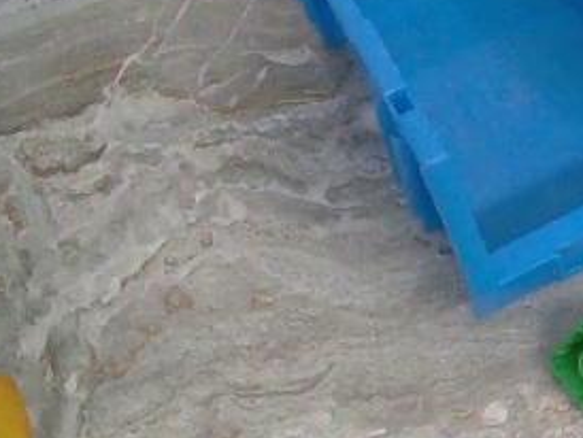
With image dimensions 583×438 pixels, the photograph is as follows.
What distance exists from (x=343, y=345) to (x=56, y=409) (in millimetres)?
140

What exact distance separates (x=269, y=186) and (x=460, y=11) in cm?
15.1

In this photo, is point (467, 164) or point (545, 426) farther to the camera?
point (467, 164)

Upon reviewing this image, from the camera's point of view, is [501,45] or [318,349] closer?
[318,349]

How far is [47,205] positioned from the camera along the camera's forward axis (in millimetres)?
488

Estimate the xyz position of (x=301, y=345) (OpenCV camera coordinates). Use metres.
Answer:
(0.006, 0.060, 0.416)

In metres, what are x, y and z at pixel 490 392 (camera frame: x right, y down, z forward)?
(0.091, 0.079, 0.383)

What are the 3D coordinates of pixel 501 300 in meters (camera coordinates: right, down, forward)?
(0.091, 0.036, 0.363)

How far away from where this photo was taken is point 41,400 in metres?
0.44

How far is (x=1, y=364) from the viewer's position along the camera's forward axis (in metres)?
0.45

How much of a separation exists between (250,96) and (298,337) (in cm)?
14.9

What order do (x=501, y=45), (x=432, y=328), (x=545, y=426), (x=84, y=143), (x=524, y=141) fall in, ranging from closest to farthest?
(x=545, y=426) → (x=432, y=328) → (x=524, y=141) → (x=501, y=45) → (x=84, y=143)

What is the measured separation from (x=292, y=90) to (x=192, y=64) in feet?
0.22

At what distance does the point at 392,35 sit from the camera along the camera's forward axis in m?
0.48

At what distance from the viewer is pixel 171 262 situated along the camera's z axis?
453 millimetres

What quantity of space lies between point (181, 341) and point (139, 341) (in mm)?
22

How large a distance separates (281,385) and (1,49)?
29.5 centimetres

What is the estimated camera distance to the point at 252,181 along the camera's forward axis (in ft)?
1.52

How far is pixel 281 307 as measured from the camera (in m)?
0.43

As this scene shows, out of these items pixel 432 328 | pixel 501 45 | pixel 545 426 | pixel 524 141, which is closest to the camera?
pixel 545 426

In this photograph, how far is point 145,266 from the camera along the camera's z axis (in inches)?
17.97

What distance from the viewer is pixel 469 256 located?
33.8cm

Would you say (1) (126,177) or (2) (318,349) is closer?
(2) (318,349)
